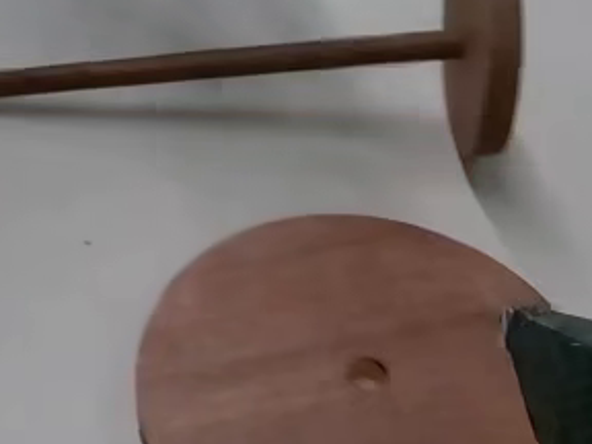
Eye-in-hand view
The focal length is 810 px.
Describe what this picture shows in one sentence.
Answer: A flat brown disc with a hole in it lies on a pale surface, near a brown rod with a round end, and a dark gripper finger reaches in from the right.
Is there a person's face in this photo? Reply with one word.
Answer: No
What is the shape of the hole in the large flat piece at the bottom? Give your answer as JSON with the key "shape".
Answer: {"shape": "round"}
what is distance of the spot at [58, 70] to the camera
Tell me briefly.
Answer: Roughly 12.7 inches from the viewpoint.
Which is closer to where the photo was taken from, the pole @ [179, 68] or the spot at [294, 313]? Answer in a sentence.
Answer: The spot at [294, 313] sits closer.
